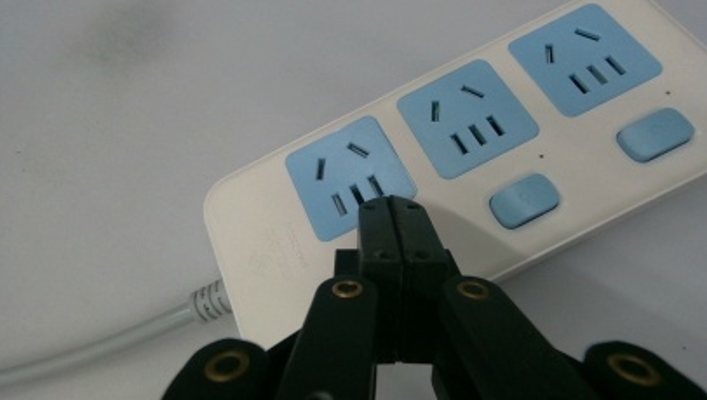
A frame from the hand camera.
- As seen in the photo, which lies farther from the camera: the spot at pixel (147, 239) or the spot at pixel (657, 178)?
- The spot at pixel (147, 239) is further.
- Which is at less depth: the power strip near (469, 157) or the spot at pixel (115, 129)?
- The power strip near (469, 157).
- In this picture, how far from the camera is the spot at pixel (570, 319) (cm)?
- I'd say 12.2 cm.
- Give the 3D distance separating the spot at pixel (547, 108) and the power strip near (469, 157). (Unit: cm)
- approx 2.9 cm
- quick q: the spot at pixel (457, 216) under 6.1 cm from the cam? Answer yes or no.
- No
